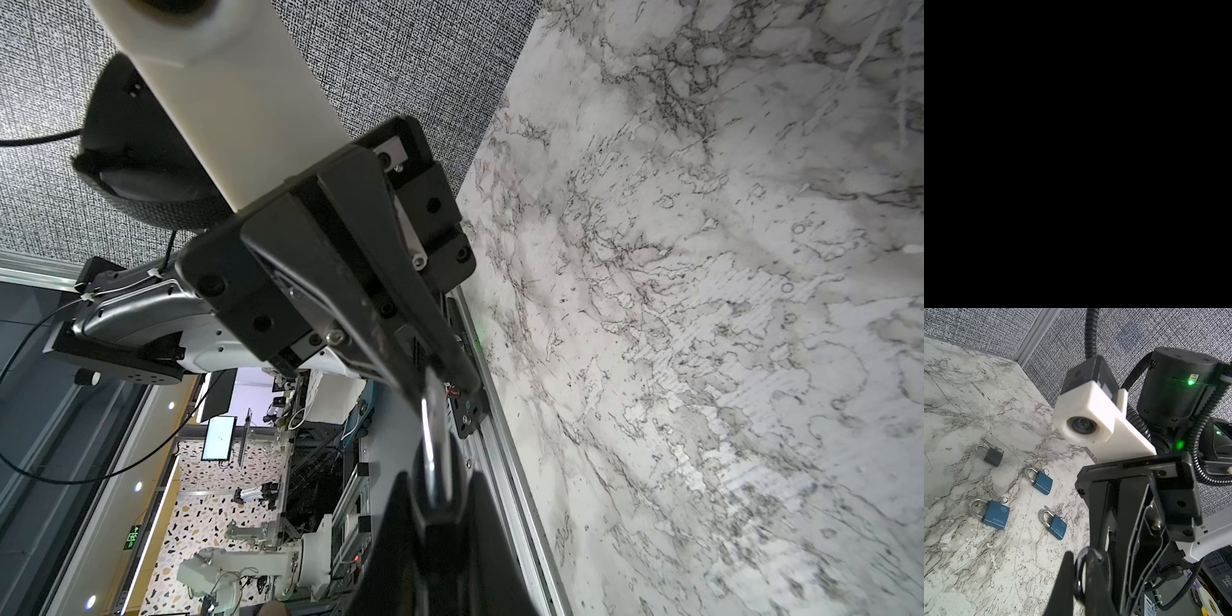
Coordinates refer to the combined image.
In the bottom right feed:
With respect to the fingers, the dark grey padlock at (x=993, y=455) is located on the left.
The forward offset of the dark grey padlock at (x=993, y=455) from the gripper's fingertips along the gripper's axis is 26.1 cm.
